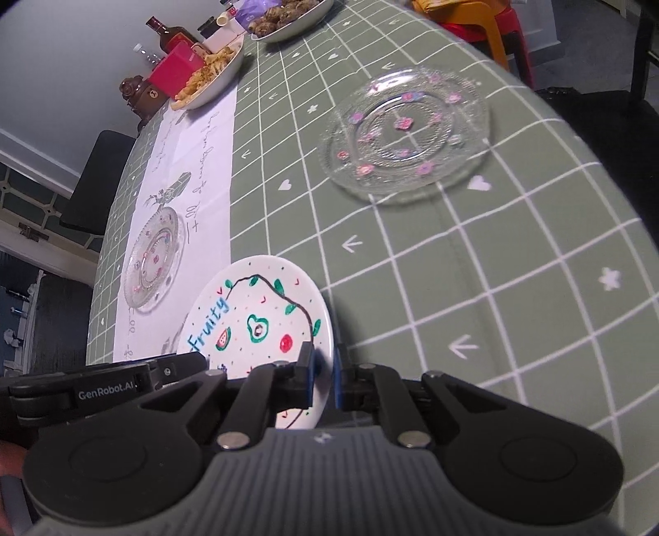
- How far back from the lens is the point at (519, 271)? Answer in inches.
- 6.1 inches
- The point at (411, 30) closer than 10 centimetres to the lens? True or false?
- False
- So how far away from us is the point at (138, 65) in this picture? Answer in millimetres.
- 729 millimetres
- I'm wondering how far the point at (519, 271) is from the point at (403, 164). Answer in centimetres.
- 12.0 centimetres
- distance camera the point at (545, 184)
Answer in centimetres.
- 15.7 centimetres
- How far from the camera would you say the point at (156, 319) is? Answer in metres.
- 0.346 metres
